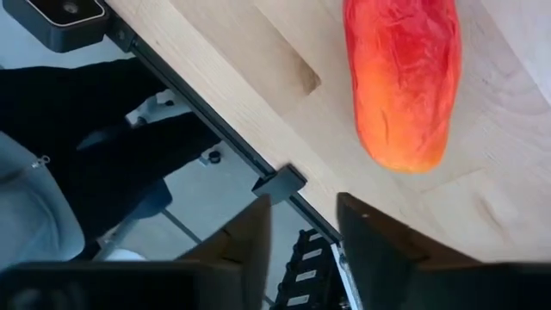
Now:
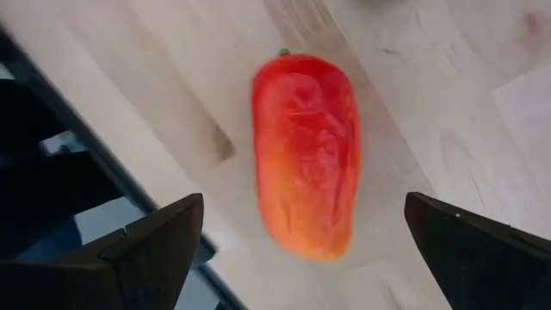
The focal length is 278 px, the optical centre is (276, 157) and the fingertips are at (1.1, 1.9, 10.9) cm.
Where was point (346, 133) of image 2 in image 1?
[447, 36]
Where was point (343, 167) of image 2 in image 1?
[444, 72]
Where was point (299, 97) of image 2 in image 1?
[396, 5]
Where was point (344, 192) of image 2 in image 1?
[444, 98]
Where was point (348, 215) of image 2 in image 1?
[446, 122]
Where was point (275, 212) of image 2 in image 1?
[373, 122]
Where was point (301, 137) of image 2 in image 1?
[400, 45]
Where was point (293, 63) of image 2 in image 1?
out of view
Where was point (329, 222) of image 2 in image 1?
[428, 129]
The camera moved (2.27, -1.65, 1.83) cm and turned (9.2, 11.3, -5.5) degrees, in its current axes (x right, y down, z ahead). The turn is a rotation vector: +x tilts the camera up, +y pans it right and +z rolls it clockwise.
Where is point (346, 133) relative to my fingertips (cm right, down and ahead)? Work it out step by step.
Match in image 1: (447, 36)
Lens distortion: small
With the camera's turn undone = (447, 36) rotated by (-9.2, -11.3, 5.5) degrees = (380, 106)
Shift in x = 380 - 346 = 34 px
Pixels from centre = 380 - 276 = 104 px
Depth = (focal length * move right - pixels from centre * move ahead) / shift = (278 * 2.27 - 104 * 1.83) / 34 = (631.06 - 190.32) / 34 = 440.74 / 34 = 13.0 cm
Right of the camera = (x - centre x) * depth / focal length = (346 - 276) * 13.0 / 278 = 3.3 cm
Down from the camera = (y - centre y) * depth / focal length = (133 - 157) * 13.0 / 278 = -1.1 cm
Offset = (right, down, depth) - fingertips = (3.3, -1.1, 13.0) - (1.1, 1.9, 10.9) = (2.2, -3.0, 2.1) cm
Would closing now pinch that exact spot? no
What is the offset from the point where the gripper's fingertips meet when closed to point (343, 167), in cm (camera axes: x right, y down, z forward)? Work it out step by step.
Match in image 1: (444, 72)
Lens distortion: small
With the camera's turn undone = (444, 72) rotated by (-9.2, -11.3, 5.5) degrees = (377, 136)
Shift in x = 377 - 343 = 34 px
Pixels from centre = 377 - 276 = 101 px
Depth = (focal length * move right - pixels from centre * move ahead) / shift = (278 * 2.27 - 101 * 1.83) / 34 = (631.06 - 184.83) / 34 = 446.23 / 34 = 13.1 cm
Right of the camera = (x - centre x) * depth / focal length = (343 - 276) * 13.1 / 278 = 3.2 cm
Down from the camera = (y - centre y) * depth / focal length = (167 - 157) * 13.1 / 278 = 0.5 cm
Offset = (right, down, depth) - fingertips = (3.2, 0.5, 13.1) - (1.1, 1.9, 10.9) = (2.1, -1.4, 2.2) cm
Would closing now pinch that exact spot? no
